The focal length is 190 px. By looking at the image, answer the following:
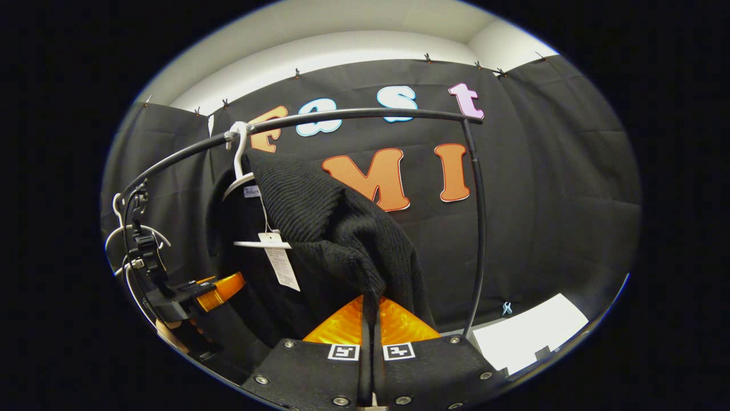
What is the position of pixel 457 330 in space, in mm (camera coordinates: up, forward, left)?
(-1060, 979, -700)

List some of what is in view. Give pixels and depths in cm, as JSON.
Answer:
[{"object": "black rail", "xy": [365, 114], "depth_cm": 25.8}]

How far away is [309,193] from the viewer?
145 millimetres

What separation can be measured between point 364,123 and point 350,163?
0.865 ft

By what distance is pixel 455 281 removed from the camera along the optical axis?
0.907 m

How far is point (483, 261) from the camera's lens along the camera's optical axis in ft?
1.160

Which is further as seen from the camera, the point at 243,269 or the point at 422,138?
the point at 422,138

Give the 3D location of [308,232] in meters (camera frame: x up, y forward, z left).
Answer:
(-0.018, 0.127, 0.043)

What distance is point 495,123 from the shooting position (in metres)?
0.789

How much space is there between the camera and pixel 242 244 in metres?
0.241

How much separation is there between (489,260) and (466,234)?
28.6cm

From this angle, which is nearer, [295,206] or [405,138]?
[295,206]

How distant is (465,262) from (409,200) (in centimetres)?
52.7

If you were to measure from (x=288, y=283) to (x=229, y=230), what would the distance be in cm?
14.2

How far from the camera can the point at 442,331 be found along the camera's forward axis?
994mm

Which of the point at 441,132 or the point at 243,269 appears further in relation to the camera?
the point at 441,132

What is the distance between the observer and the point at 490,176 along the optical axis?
829 mm

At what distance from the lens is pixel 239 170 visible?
213 mm
